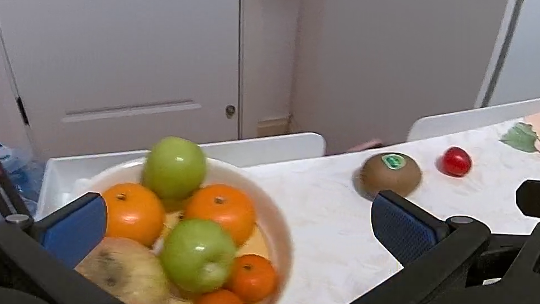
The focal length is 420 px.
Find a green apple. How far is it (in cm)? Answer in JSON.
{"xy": [199, 250], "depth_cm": 25.6}
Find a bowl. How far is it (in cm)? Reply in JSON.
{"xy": [271, 240], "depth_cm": 32.4}
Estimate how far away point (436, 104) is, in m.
0.64
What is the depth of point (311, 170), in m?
0.40
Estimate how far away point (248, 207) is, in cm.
31.7
